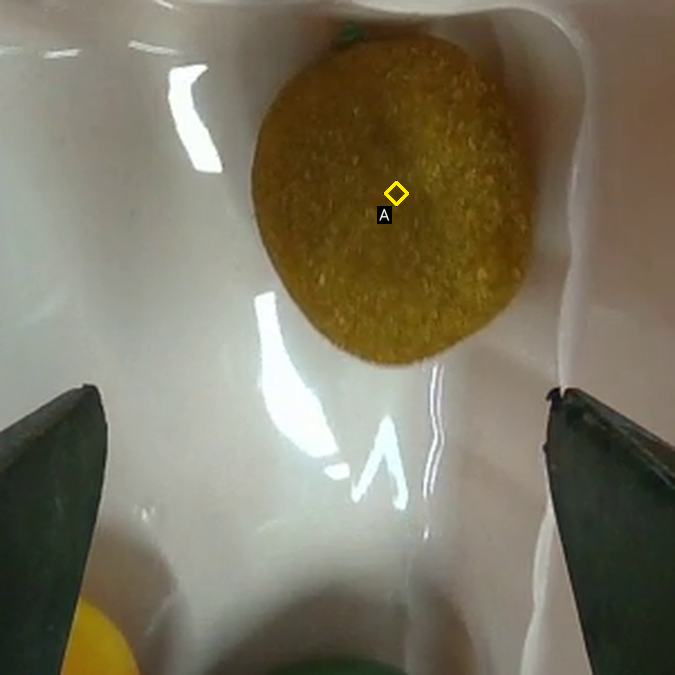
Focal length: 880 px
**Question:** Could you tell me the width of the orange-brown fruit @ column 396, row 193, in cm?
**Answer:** 5.7 centimetres.

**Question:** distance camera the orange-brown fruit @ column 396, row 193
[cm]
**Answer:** 16.9 centimetres.

